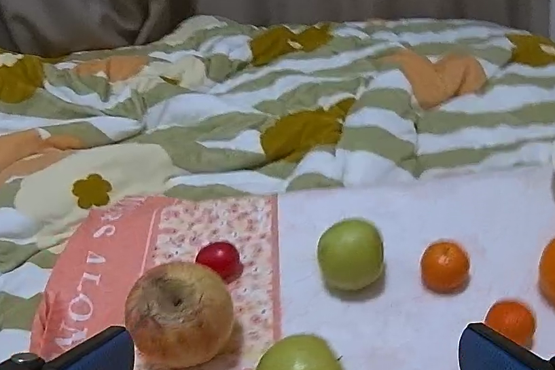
Operator: If this photo were mirrored horizontally, which would appear on the right, the green apple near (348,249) or the small red fruit near (227,258)?
Robot: the small red fruit
Operator: If a gripper meant to grasp the rightmost of the green apple or the small red fruit near (227,258) in the image slipped onto the other one, which did it end up grasping?
Robot: the small red fruit
